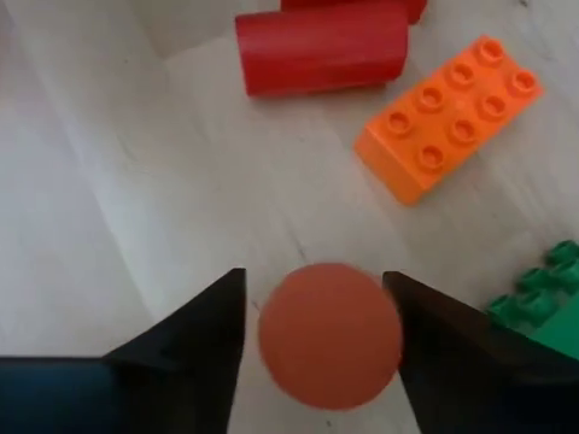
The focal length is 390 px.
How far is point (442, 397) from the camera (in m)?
0.07
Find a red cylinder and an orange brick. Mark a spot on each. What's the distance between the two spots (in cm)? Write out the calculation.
Red cylinder: pixel (322, 48), depth: about 13.7 cm
Orange brick: pixel (446, 115), depth: about 13.7 cm
Difference in the image plane: about 5.0 cm
Depth difference = 13.7 - 13.7 = 0.0 cm
Straight-line distance = sqrt(difference in the image plane^2 + depth difference^2) = sqrt(5.0^2 + 0.0^2) = 5.0 cm
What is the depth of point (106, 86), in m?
0.16
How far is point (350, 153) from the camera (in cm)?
15.4
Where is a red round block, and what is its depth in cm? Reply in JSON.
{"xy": [328, 335], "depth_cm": 7.7}
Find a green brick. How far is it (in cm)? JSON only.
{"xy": [578, 300], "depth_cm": 10.9}
